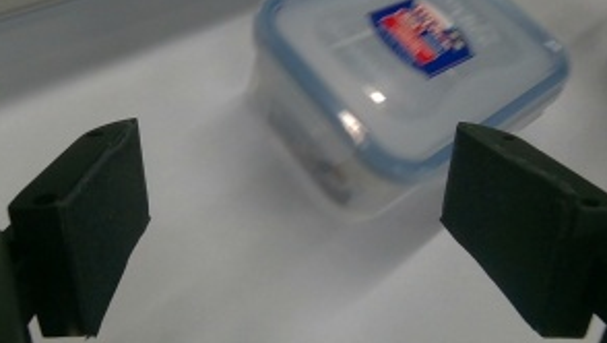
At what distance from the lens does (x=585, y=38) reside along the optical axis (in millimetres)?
314

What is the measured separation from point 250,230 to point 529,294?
0.359 feet

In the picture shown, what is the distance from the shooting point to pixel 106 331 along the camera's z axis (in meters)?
0.141

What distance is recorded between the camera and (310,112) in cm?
15.8

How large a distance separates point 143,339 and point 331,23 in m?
0.130

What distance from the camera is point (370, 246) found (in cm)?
18.6

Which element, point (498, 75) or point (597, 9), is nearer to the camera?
point (498, 75)

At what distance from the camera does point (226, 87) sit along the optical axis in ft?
0.672

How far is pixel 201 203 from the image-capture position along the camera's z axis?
173 millimetres

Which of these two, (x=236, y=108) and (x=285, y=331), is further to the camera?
(x=236, y=108)

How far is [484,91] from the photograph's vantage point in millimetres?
174

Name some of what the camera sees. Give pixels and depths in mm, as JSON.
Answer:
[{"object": "box", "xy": [409, 65], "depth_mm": 168}]

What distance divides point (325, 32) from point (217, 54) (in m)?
0.068

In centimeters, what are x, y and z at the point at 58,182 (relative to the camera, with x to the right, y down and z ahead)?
(-4.1, 0.2, 7.2)

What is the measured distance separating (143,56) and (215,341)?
12.9cm

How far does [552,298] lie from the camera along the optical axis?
79 millimetres

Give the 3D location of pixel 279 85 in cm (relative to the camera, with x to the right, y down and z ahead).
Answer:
(-0.9, -3.2, 16.6)

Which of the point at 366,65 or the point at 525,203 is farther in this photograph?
the point at 366,65
